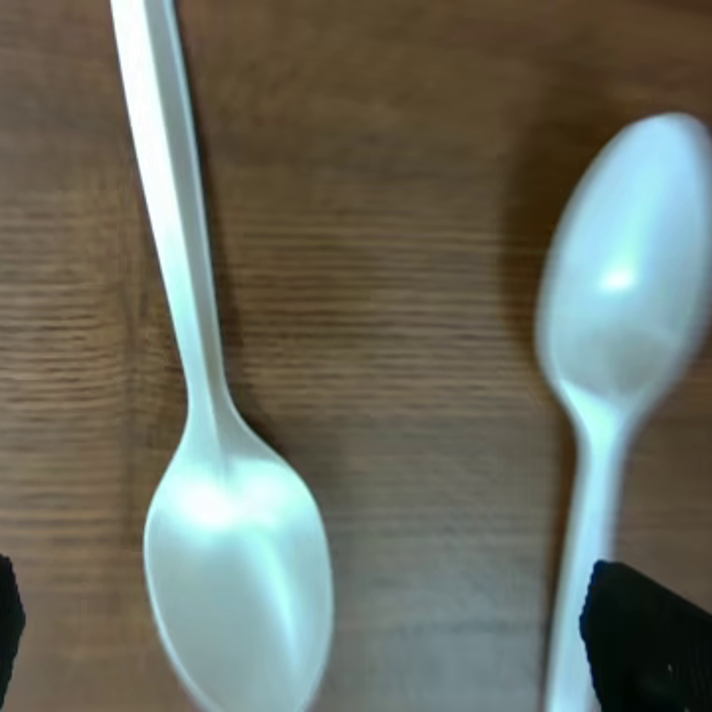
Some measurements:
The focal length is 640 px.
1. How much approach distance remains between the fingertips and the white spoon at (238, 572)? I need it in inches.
1.1 inches.
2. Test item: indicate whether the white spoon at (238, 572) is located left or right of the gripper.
Left.
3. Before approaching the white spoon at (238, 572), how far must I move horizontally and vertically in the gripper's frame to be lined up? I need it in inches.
0.5 inches left / 0.9 inches down.
